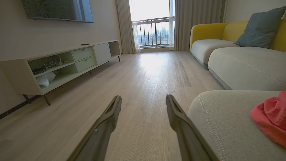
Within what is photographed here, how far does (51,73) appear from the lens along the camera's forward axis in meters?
1.205

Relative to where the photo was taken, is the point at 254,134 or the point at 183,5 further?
the point at 183,5

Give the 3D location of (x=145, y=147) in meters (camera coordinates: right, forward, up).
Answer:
(0.014, 0.628, -0.379)

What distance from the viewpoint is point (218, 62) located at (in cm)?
121.9

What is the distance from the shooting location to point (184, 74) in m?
1.595

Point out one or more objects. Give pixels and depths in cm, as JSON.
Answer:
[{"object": "balcony door", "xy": [154, 29], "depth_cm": 346.9}, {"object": "low cabinet", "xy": [64, 65], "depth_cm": 127.7}]

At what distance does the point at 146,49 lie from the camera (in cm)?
363.4

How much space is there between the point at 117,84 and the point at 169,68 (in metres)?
0.913

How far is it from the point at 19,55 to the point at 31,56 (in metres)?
0.352

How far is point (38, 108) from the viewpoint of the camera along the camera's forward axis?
112.7 centimetres

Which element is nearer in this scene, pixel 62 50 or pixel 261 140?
pixel 261 140

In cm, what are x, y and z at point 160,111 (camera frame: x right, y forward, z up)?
(14.2, 90.7, -25.0)

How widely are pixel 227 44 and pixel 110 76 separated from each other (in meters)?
1.790

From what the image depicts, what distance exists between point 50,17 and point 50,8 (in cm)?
11.0

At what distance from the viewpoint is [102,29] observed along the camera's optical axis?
256.6 centimetres

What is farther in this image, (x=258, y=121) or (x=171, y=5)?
(x=171, y=5)

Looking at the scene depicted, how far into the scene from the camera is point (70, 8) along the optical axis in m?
1.604

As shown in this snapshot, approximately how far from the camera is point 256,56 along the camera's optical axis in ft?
2.716
